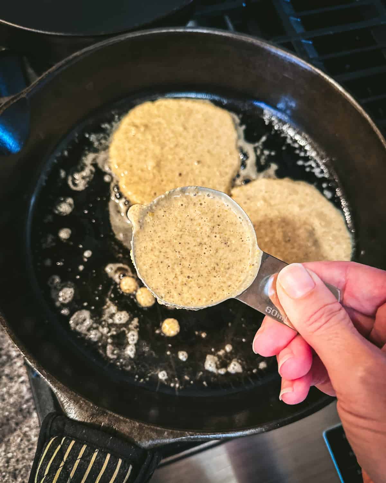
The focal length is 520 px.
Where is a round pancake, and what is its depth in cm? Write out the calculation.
Pixel: (174, 148)
Endpoints: (109, 159), (237, 137)
Size in pixels = sqrt((237 - 109)**2 + (159 - 137)**2) = 130 px
Physical size ~ 8.3 cm
Depth = focal length * physical size / size in pixels = 520 * 8.3 / 130 = 33.2 cm
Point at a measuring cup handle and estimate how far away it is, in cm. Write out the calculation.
Pixel: (262, 290)
Endpoints: (250, 285), (338, 300)
Size in pixels = sqrt((338 - 250)**2 + (300 - 285)**2) = 89 px
Physical size ~ 4.7 cm
Depth = focal length * physical size / size in pixels = 520 * 4.7 / 89 = 27.5 cm
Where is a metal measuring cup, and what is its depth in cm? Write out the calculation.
Pixel: (256, 279)
Endpoints: (146, 205), (339, 299)
Size in pixels = sqrt((339 - 146)**2 + (299 - 205)**2) = 215 px
Physical size ~ 11.3 cm
Depth = focal length * physical size / size in pixels = 520 * 11.3 / 215 = 27.3 cm
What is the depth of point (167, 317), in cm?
30.8
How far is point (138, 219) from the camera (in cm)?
27.1
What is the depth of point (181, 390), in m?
0.301
